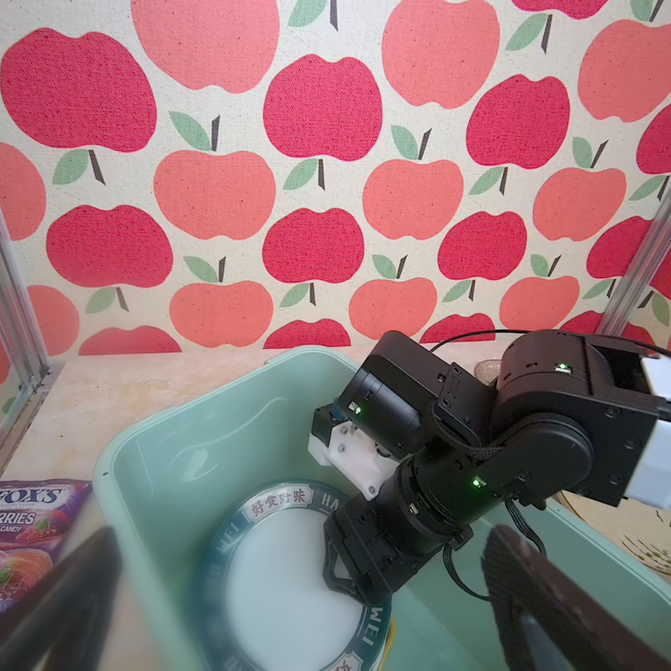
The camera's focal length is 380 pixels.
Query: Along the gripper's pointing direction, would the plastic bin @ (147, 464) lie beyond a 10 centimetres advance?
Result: Yes
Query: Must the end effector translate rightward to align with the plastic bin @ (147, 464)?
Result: No
